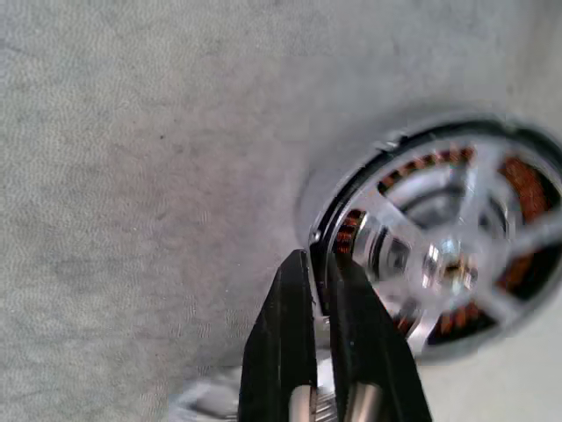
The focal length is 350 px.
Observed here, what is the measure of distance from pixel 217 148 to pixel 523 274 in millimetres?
101

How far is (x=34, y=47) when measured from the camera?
8.5 centimetres

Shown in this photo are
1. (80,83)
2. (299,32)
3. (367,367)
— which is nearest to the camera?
(367,367)

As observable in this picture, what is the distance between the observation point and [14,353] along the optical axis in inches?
4.10

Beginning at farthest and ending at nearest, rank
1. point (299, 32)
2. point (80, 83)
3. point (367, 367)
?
point (299, 32)
point (80, 83)
point (367, 367)

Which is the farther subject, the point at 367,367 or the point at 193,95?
the point at 193,95

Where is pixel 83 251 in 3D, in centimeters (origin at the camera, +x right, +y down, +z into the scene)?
(-5.7, 1.2, 10.3)

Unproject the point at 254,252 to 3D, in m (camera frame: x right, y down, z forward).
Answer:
(-0.008, 0.015, 0.124)

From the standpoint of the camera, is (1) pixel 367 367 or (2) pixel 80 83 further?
(2) pixel 80 83

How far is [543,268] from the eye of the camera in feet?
0.346

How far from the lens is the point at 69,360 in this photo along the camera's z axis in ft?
0.363

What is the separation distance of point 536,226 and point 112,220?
125mm

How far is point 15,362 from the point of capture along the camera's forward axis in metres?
0.105

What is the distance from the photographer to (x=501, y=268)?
102mm

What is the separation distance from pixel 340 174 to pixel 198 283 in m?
0.060

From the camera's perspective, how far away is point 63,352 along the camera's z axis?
10.9 cm

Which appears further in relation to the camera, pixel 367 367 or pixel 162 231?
pixel 162 231

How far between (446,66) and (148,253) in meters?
0.133

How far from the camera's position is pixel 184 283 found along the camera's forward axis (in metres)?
0.117

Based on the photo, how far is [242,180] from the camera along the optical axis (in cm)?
11.6

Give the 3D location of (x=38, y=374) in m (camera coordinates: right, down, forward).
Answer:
(-0.075, 0.052, 0.108)

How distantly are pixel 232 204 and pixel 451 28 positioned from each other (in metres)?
0.111
